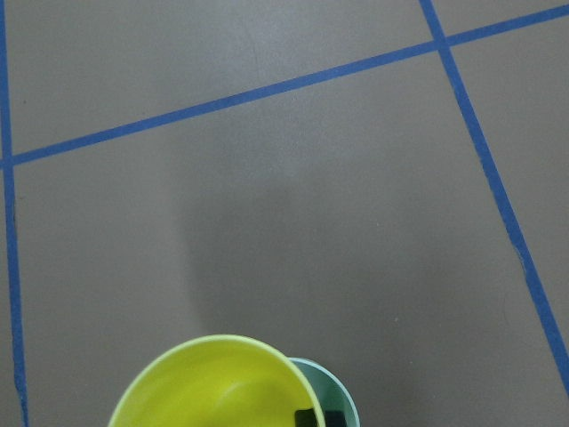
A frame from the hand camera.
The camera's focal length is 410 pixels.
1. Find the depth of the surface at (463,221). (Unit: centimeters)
31.8 centimeters
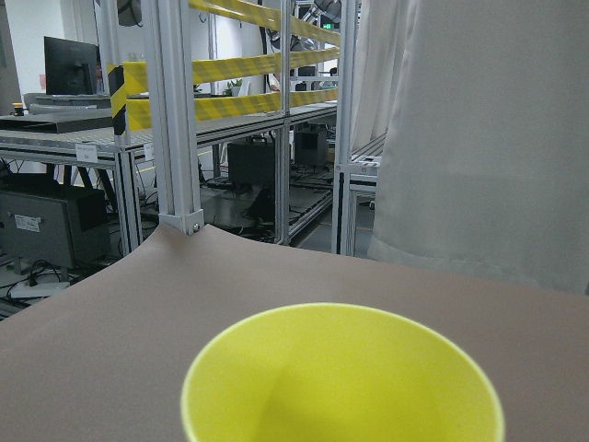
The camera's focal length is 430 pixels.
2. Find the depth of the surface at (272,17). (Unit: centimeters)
201.6 centimeters
